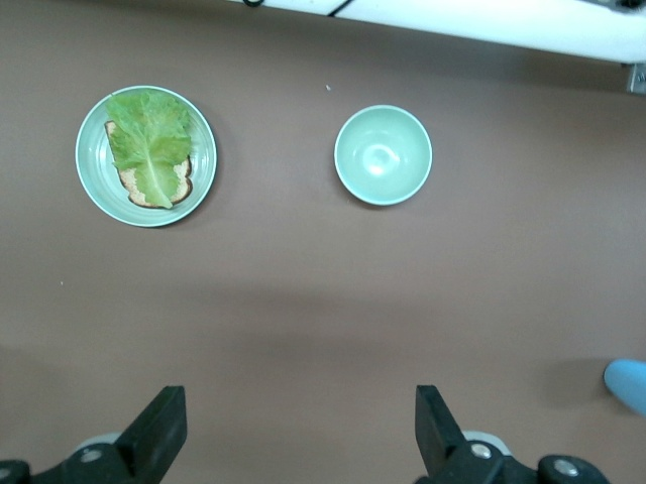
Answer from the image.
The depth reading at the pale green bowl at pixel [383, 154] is 573mm.
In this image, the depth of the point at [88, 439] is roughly 602mm.
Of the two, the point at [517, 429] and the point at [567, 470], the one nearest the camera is the point at [567, 470].
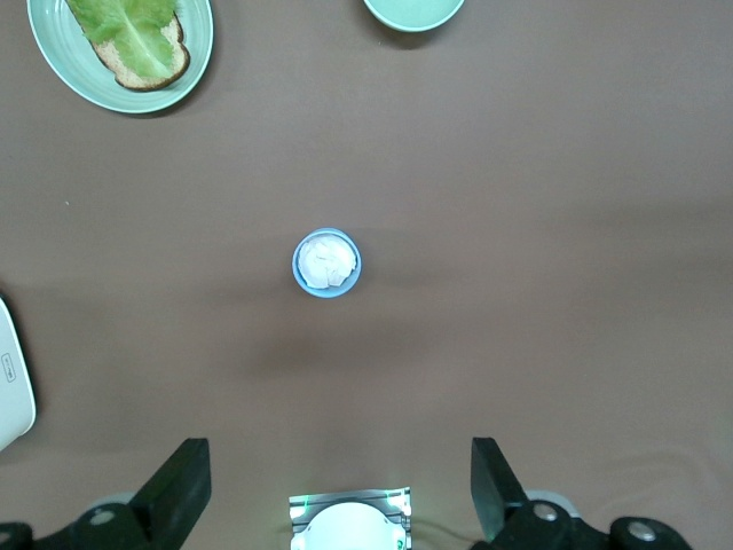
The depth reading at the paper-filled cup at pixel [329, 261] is 545mm.
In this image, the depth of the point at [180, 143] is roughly 563mm.
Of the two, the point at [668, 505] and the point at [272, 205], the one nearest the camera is the point at [272, 205].
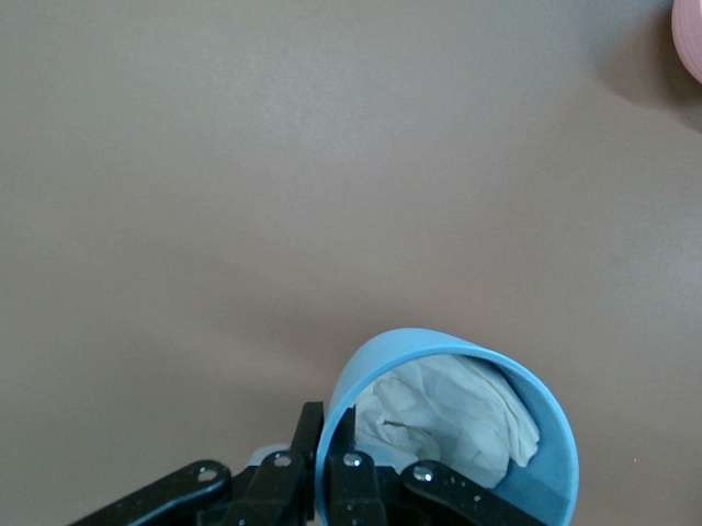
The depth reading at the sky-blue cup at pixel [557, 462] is 135mm.
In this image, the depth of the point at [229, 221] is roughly 318mm.
